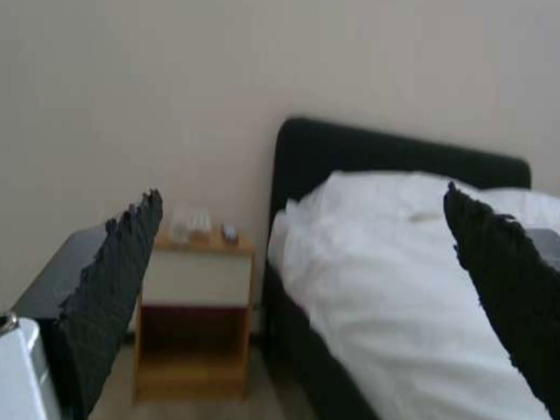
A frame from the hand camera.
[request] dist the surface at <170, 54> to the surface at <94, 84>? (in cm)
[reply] 30.7
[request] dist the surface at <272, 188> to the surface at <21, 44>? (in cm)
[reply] 105.7
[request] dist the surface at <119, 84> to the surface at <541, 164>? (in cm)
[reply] 229.2
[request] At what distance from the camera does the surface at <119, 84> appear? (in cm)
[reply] 139.0
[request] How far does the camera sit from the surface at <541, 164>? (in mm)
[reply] 2050
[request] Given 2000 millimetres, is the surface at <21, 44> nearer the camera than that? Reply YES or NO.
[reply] YES
